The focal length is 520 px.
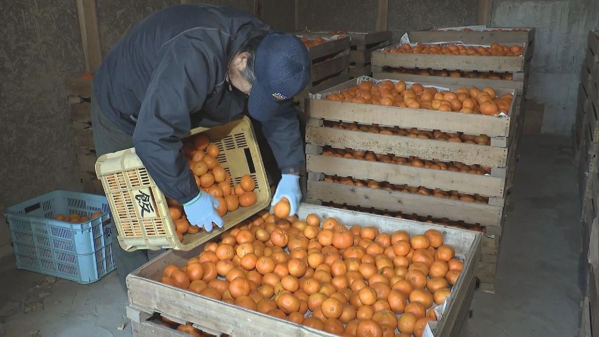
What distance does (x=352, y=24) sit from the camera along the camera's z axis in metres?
8.97

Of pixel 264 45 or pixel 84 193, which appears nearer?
pixel 264 45

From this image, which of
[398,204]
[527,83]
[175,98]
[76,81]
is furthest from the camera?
[527,83]

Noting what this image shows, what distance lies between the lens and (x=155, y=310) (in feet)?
7.99

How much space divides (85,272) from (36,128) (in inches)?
59.6

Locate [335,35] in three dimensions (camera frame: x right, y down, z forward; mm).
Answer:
(461, -1691, 6562)

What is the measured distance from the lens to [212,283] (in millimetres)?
2594

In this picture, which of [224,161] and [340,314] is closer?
[340,314]

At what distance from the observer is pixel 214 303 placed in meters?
2.24

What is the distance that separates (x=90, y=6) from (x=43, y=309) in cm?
294

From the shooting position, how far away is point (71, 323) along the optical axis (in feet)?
11.5

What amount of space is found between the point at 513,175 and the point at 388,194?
224 centimetres

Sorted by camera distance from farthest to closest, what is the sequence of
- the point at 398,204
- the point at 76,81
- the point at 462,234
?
the point at 76,81, the point at 398,204, the point at 462,234

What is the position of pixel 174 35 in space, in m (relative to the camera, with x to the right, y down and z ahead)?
(-0.59, -0.63, 2.45)

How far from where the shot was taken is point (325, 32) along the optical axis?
7332 mm

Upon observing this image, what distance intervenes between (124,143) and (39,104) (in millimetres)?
1972

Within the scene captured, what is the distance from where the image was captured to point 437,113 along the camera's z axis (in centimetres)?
360

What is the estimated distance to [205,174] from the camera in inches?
115

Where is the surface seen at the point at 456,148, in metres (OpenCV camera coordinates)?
(1.10, -0.14, 3.62)

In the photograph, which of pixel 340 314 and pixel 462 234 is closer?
pixel 340 314

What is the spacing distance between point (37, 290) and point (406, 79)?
385 cm

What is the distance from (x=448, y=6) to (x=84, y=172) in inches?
247

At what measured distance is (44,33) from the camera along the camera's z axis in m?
4.59
